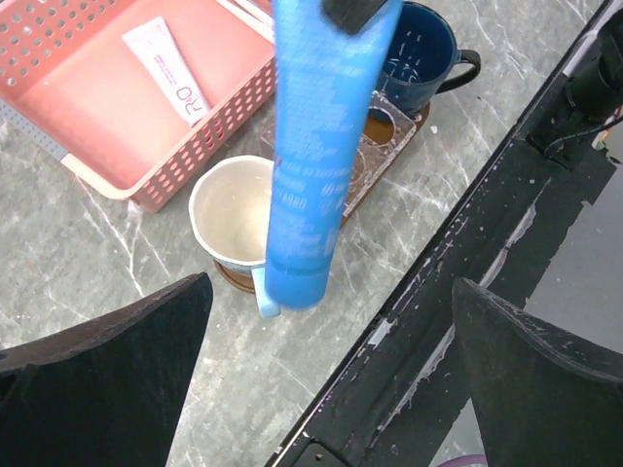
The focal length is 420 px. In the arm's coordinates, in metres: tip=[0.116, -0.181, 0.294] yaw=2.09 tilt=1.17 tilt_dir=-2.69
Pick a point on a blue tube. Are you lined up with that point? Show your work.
Blue tube: at (329, 60)
Spot straight below the gripper: (320, 298)
Gap right in the picture ≈ -0.006 m, ignoring height (the point only appears right of the landing spot because of the viewpoint)
Gap up in the picture ≈ 0.064 m
Picture right, in the arm's axes = (cos(yaw), sin(yaw)) = (cos(2.09), sin(2.09)) = (-0.496, 0.868)
Picture up, in the arm's axes = (-sin(yaw), cos(yaw)) = (-0.868, -0.496)
Move = gap right * picture right + gap up * picture up = -0.006 * (-0.496, 0.868) + 0.064 * (-0.868, -0.496) = (-0.053, -0.037) m
Target = tip + move = (0.116, -0.181) + (-0.053, -0.037) = (0.063, -0.218) m
Length of the move = sqrt((-0.053)^2 + (-0.037)^2) = 0.065 m
Lined up (within 0.02 m)? 0.065 >= 0.02, so no
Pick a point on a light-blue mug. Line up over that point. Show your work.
Light-blue mug: at (229, 203)
Spot straight below the gripper: (320, 298)
Gap right in the picture ≈ -0.064 m
Gap up in the picture ≈ 0.098 m
Picture right, in the arm's axes = (cos(yaw), sin(yaw)) = (cos(2.09), sin(2.09)) = (-0.496, 0.868)
Picture up, in the arm's axes = (-sin(yaw), cos(yaw)) = (-0.868, -0.496)
Move = gap right * picture right + gap up * picture up = -0.064 * (-0.496, 0.868) + 0.098 * (-0.868, -0.496) = (-0.053, -0.104) m
Target = tip + move = (0.116, -0.181) + (-0.053, -0.104) = (0.063, -0.285) m
Length of the move = sqrt((-0.053)^2 + (-0.104)^2) = 0.117 m
Lined up before moving (within 0.02 m)? 0.117 >= 0.02, so no
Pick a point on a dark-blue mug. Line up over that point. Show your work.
Dark-blue mug: at (424, 55)
Spot straight below the gripper: (320, 298)
Gap right in the picture ≈ 0.118 m
Gap up in the picture ≈ 0.275 m
Picture right, in the arm's axes = (cos(yaw), sin(yaw)) = (cos(2.09), sin(2.09)) = (-0.496, 0.868)
Picture up, in the arm's axes = (-sin(yaw), cos(yaw)) = (-0.868, -0.496)
Move = gap right * picture right + gap up * picture up = 0.118 * (-0.496, 0.868) + 0.275 * (-0.868, -0.496) = (-0.297, -0.034) m
Target = tip + move = (0.116, -0.181) + (-0.297, -0.034) = (-0.181, -0.215) m
Length of the move = sqrt((-0.297)^2 + (-0.034)^2) = 0.299 m
Lined up before moving (within 0.02 m)? 0.299 >= 0.02, so no
